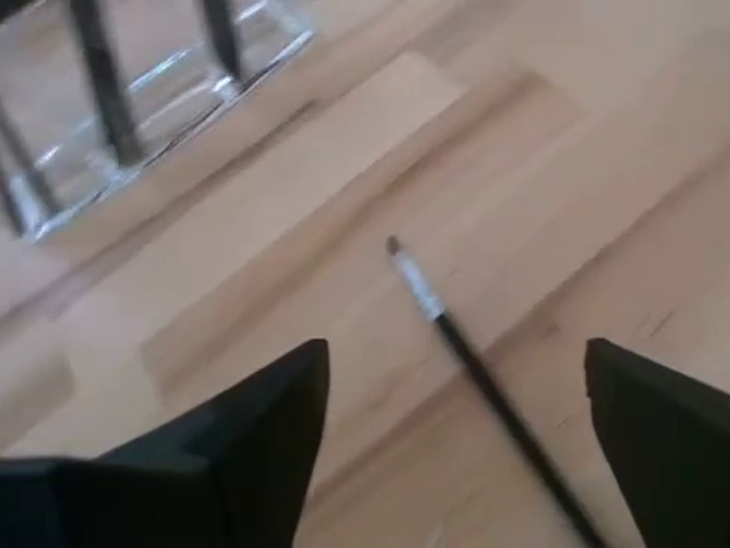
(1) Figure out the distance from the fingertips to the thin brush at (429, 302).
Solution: 2.8 inches.
